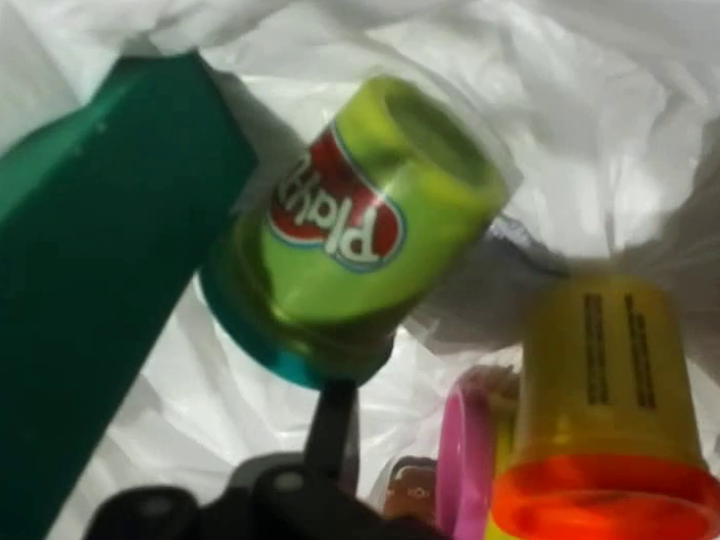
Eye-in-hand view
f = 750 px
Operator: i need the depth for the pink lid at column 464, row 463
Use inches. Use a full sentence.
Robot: The pink lid at column 464, row 463 appears at a camera distance of 7.8 in.
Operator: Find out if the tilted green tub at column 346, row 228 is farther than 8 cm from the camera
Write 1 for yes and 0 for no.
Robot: 1
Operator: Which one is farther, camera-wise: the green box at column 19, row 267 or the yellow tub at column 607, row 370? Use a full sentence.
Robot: Of the pair the green box at column 19, row 267 and the yellow tub at column 607, row 370, the one farther out is the yellow tub.
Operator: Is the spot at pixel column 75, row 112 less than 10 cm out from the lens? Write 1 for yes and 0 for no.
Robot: 0
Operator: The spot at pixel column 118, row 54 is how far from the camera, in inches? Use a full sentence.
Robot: The z-distance from the camera to the spot at pixel column 118, row 54 is 5.7 in.
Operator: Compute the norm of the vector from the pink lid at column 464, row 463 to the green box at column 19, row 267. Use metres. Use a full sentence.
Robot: The actual distance between the pink lid at column 464, row 463 and the green box at column 19, row 267 is close to 0.124 m.
